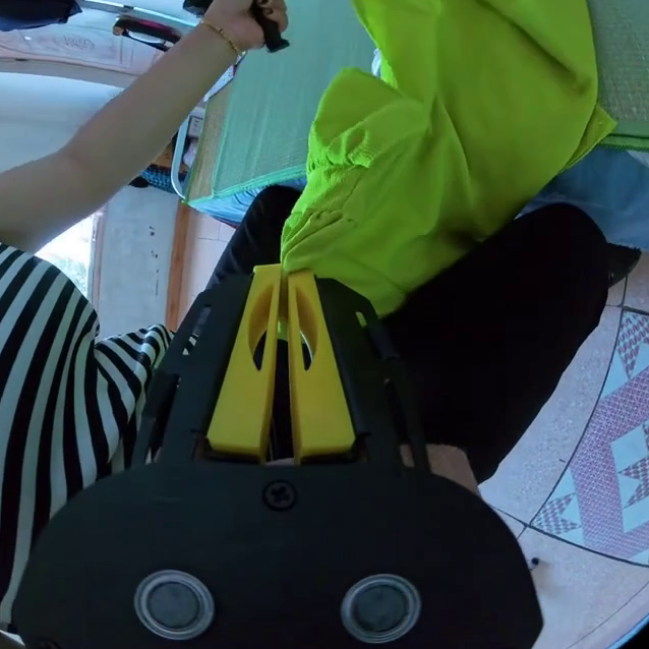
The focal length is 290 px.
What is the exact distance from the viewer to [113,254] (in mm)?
3273

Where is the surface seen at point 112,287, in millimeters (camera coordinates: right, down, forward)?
(-3110, -454, 3427)

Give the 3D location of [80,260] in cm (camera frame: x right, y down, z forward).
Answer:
(-347.3, -79.5, 304.6)

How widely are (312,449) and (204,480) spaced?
0.025 metres

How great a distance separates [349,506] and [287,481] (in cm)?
1.3

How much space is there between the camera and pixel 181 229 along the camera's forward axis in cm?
368.6

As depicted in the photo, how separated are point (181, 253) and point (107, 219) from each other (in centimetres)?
123.8

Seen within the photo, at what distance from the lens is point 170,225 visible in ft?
11.820

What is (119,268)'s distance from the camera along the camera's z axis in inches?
133.62

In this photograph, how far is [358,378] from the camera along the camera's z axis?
0.078 metres

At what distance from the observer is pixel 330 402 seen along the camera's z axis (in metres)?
0.073

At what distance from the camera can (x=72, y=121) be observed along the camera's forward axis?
6.884 feet

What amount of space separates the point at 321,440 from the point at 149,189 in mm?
4446

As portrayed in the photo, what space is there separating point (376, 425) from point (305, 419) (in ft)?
0.057

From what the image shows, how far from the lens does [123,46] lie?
112.8 centimetres

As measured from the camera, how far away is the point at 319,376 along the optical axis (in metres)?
0.078

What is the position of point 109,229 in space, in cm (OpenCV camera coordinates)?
(-301.7, -125.9, 310.6)
